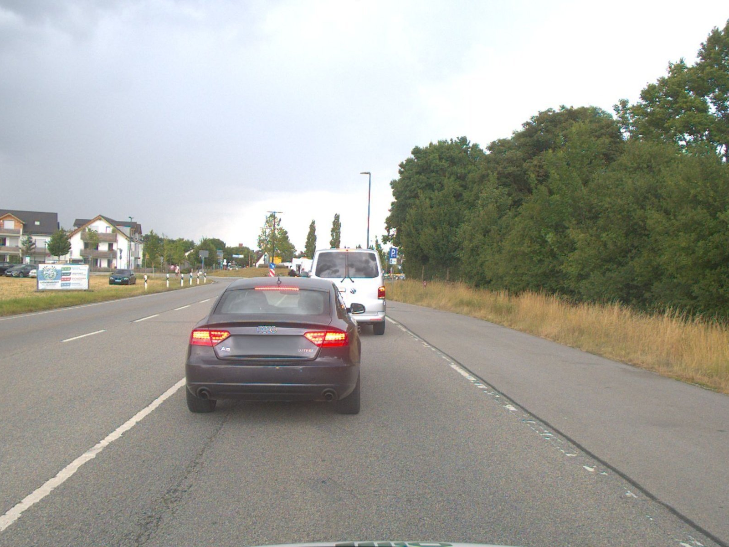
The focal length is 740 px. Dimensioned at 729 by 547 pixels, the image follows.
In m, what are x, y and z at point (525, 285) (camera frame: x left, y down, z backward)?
(-7.24, 0.50, -33.19)

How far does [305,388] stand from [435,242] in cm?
4453

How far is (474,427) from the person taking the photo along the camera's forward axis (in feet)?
23.8

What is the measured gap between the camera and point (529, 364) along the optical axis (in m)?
12.8

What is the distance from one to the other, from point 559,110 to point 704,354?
1709 inches

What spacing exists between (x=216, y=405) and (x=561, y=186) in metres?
24.9

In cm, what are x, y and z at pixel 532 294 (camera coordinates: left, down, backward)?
(-623, 73, -2738)

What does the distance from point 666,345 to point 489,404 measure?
326 inches

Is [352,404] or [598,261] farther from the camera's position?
[598,261]

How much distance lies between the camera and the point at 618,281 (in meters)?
26.0

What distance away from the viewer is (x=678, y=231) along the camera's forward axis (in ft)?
72.2

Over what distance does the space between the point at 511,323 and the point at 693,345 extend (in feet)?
35.0

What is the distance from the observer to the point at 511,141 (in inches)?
2073

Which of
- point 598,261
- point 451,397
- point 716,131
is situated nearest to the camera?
point 451,397

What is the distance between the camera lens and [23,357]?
1238cm

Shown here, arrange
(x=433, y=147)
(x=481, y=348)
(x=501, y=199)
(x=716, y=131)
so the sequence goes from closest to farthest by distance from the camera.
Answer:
1. (x=481, y=348)
2. (x=716, y=131)
3. (x=501, y=199)
4. (x=433, y=147)

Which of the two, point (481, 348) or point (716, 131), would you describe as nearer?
point (481, 348)

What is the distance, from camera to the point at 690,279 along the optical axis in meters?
21.2

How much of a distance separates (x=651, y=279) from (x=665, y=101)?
11969 millimetres

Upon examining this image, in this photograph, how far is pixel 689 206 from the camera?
21.7 m

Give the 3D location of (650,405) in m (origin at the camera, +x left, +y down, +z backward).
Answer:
(-3.50, 1.54, -9.04)

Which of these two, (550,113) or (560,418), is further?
(550,113)

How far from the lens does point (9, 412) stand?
771cm
